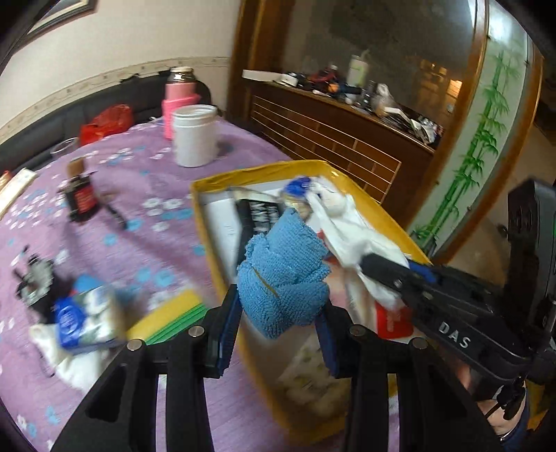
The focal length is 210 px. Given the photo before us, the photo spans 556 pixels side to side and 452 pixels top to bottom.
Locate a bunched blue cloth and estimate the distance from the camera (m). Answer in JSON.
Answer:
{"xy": [283, 278], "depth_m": 0.094}

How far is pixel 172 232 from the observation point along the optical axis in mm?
256

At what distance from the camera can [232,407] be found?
13.3 centimetres

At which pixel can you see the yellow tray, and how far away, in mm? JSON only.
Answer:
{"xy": [202, 224], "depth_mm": 223}

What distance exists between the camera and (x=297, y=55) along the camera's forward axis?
3.311 feet

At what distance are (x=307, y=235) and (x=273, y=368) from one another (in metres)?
0.14

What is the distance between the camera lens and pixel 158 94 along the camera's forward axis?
3.404 feet

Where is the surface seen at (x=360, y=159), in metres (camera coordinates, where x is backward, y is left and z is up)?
(-0.813, -0.352, 0.315)

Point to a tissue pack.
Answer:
(80, 320)

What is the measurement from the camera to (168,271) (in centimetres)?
21.3

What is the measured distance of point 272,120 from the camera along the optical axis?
109.7 cm

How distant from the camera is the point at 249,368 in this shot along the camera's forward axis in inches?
5.87

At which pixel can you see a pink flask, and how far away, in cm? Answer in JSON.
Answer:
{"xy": [179, 96], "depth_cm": 37.6}

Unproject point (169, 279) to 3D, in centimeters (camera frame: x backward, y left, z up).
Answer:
(-20.7, 11.6, -4.9)

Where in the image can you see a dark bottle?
(81, 196)

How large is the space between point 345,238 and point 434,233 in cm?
96.0

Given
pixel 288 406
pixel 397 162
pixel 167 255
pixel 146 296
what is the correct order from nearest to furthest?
pixel 288 406 → pixel 146 296 → pixel 167 255 → pixel 397 162

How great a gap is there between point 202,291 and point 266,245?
0.13 m

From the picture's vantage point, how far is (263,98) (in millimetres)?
1100

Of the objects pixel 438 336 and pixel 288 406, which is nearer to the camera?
pixel 438 336

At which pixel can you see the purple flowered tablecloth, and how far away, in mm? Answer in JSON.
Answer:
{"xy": [139, 195], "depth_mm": 292}

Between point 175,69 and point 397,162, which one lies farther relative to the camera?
point 397,162

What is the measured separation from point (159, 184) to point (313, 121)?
80.7 centimetres
